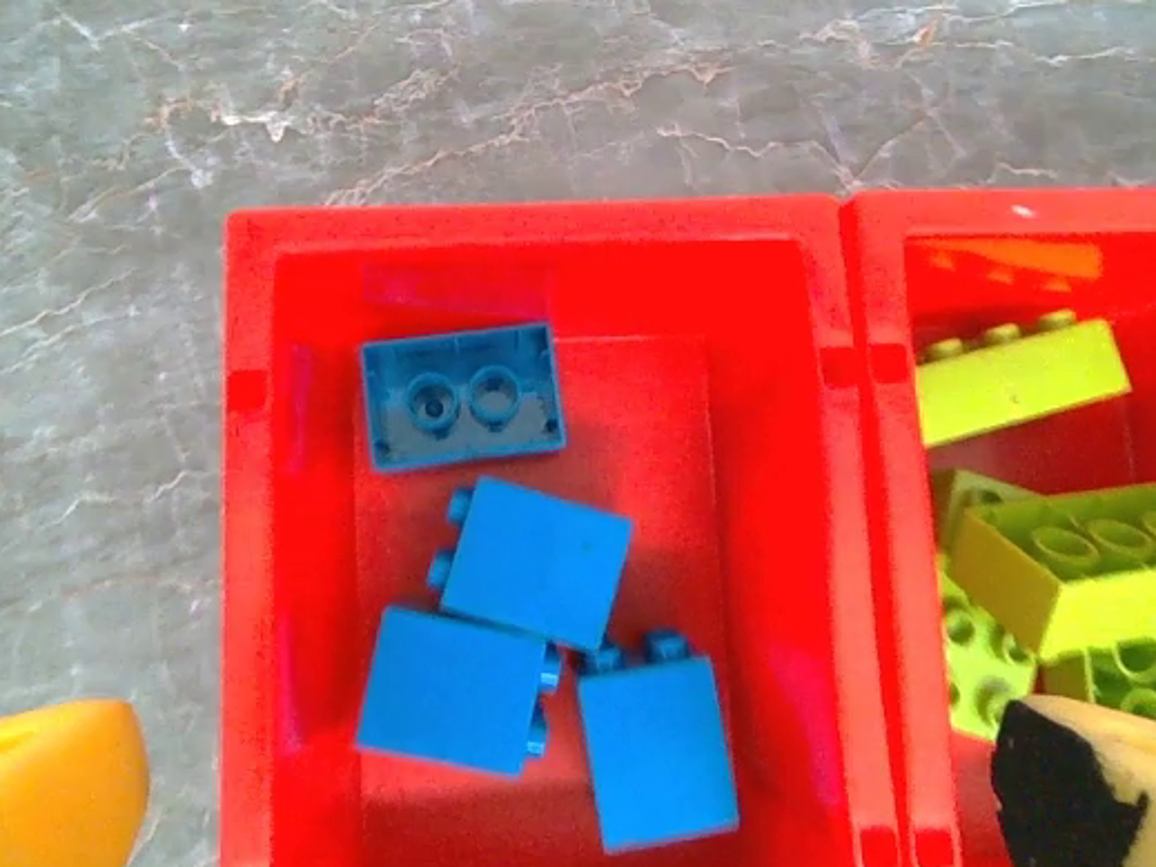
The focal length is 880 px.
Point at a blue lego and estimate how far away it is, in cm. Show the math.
Location: (453, 397)
Opposite edges: (366, 408), (557, 386)
Apparent size = sqrt((557 - 366)^2 + (408 - 386)^2) = 192 px
Actual size: about 4.8 cm
Distance from the camera = focal length * actual size / apparent size = 880 * 4.8 / 192 = 22.0 cm
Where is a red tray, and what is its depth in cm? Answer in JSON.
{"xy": [709, 362], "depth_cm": 24.0}
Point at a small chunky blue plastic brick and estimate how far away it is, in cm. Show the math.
Location: (453, 687)
Opposite edges: (371, 675), (539, 709)
Apparent size = sqrt((539 - 371)^2 + (709 - 675)^2) = 171 px
Actual size: about 3.9 cm
Distance from the camera = focal length * actual size / apparent size = 880 * 3.9 / 171 = 20.1 cm
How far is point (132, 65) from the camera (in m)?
0.25
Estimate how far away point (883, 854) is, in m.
0.15
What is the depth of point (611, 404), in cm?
24.0
